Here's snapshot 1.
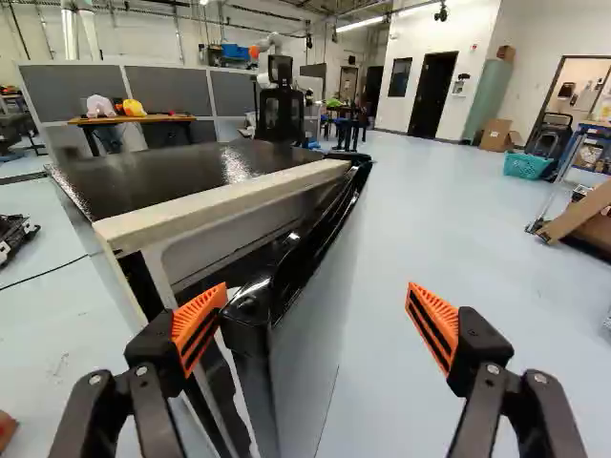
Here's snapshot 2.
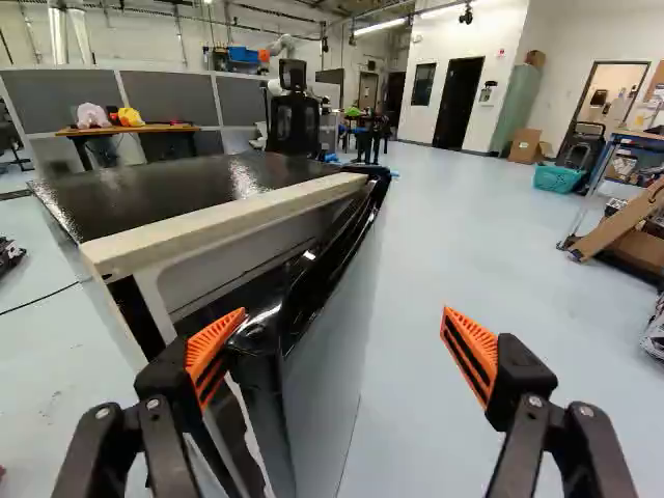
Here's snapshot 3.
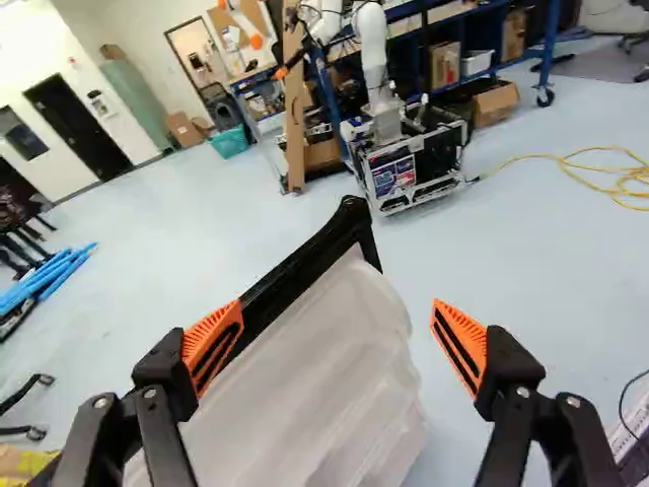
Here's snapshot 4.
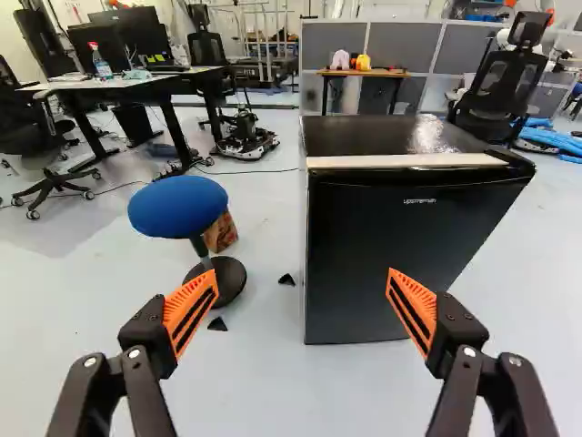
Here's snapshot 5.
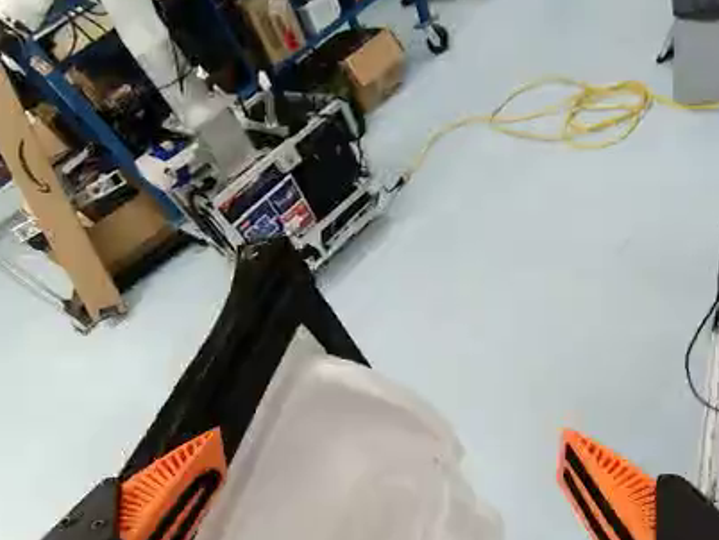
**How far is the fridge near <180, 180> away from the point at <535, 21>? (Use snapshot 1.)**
Roughly 8.386 meters.

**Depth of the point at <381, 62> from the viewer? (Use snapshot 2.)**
Roughly 8.060 meters.

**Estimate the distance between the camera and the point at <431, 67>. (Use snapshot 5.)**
Roughly 2.559 meters.

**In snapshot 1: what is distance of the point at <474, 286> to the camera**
Roughly 1.345 meters.

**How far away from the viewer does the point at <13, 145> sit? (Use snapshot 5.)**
Roughly 1.774 meters.

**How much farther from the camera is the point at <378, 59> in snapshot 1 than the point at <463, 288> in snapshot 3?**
6.690 meters.

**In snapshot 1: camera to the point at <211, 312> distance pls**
Roughly 0.157 meters.

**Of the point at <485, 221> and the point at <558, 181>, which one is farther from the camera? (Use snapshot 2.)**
The point at <558, 181>.

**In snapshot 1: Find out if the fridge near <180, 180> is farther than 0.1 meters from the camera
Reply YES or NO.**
YES.

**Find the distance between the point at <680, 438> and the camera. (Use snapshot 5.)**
Roughly 0.769 meters.

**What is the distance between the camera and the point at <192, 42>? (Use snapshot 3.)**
Roughly 5.217 meters.

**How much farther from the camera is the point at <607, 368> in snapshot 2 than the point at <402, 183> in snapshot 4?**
0.646 meters.

